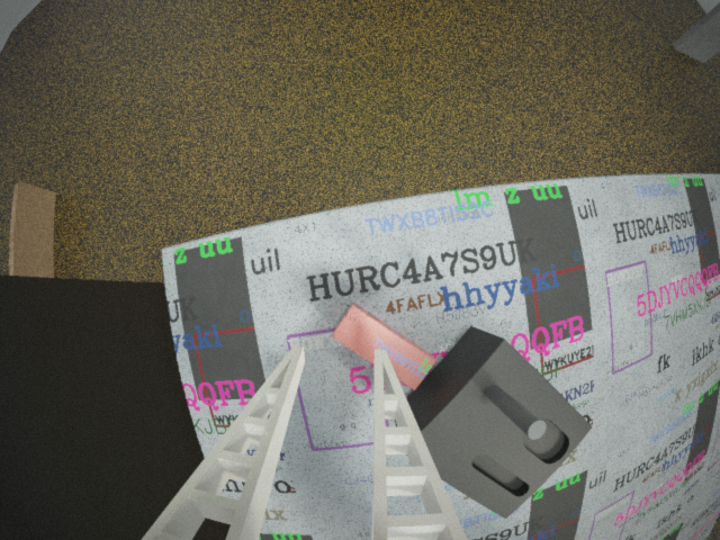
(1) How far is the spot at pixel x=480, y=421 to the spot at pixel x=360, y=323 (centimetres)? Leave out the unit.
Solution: 10.8
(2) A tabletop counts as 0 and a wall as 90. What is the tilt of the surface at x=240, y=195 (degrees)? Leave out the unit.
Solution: 0
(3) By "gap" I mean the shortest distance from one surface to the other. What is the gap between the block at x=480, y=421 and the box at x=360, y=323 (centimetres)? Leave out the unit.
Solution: 0.9
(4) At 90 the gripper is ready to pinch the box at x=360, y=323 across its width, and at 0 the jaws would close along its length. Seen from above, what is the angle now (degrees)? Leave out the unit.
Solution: 33
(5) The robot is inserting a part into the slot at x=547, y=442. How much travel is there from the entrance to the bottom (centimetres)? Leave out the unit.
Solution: 0.8
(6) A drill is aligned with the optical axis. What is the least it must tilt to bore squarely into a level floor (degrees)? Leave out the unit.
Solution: 4
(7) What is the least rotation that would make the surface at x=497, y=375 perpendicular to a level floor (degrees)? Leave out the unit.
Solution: 90
